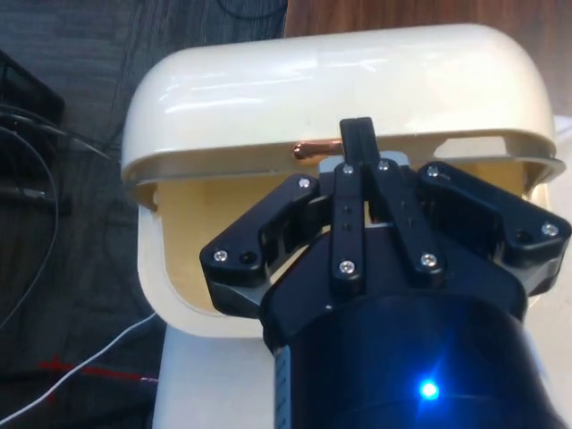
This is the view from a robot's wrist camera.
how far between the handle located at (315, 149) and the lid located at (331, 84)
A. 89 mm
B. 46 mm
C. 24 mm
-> B. 46 mm
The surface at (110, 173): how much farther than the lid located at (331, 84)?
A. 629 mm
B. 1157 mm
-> B. 1157 mm
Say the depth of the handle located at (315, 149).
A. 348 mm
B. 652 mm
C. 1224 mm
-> A. 348 mm
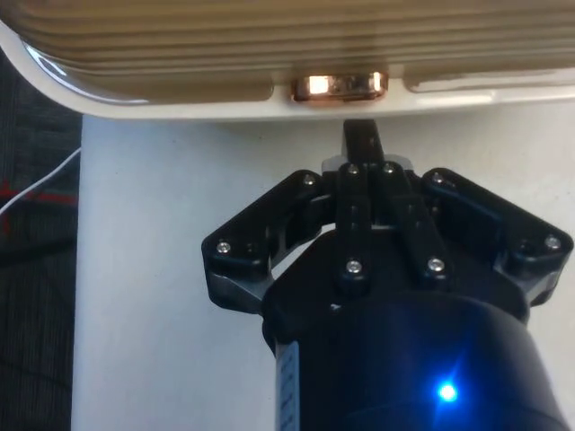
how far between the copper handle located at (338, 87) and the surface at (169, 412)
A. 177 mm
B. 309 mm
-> B. 309 mm
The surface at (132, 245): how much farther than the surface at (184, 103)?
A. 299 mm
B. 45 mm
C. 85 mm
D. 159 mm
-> D. 159 mm
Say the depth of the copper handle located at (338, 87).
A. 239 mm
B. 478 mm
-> A. 239 mm
